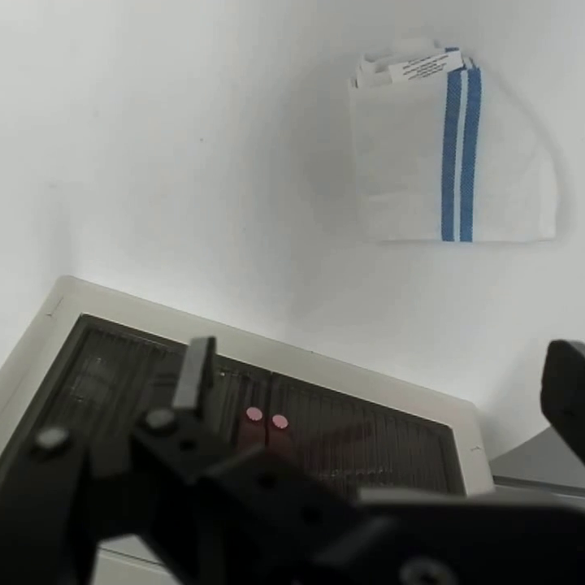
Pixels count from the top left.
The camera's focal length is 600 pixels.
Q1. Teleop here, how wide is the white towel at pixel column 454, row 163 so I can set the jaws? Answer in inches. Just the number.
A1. 5.8

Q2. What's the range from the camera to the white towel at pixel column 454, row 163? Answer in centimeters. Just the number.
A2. 49.6

